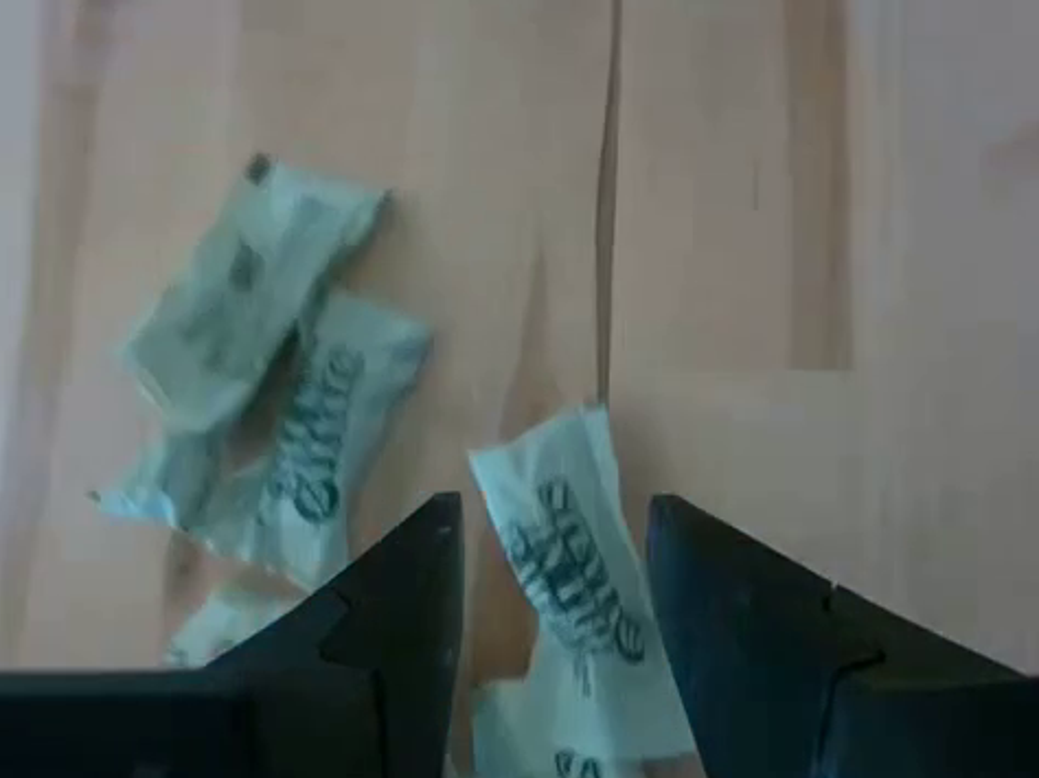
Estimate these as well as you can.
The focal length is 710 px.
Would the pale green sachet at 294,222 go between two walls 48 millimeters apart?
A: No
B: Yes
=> B
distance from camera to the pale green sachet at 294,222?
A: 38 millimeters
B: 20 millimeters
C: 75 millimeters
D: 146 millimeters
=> D
